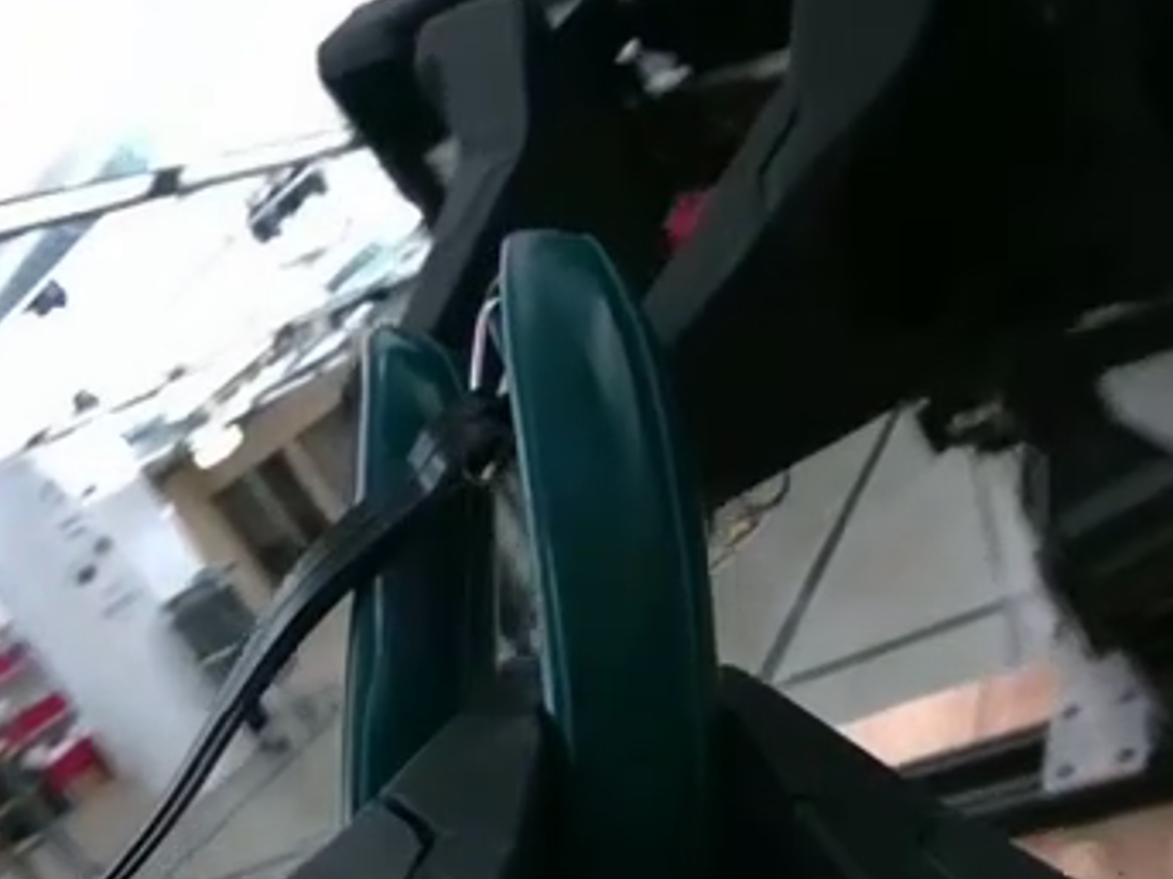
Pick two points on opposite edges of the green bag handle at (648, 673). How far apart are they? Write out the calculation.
Physical size ≈ 1.3 cm
Opposite edges: (544, 681), (712, 669)
Size in pixels = sqrt((712 - 544)^2 + (681 - 669)^2) = 168 px
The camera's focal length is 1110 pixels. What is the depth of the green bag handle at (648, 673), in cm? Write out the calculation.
Depth = focal length * physical size / size in pixels = 1110 * 1.3 / 168 = 8.6 cm
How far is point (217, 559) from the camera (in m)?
5.63
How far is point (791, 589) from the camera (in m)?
3.70
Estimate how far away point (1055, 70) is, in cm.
11.9
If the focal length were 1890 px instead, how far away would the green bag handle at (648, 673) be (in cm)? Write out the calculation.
Depth = focal length * physical size / size in pixels = 1890 * 1.3 / 168 = 14.6 cm
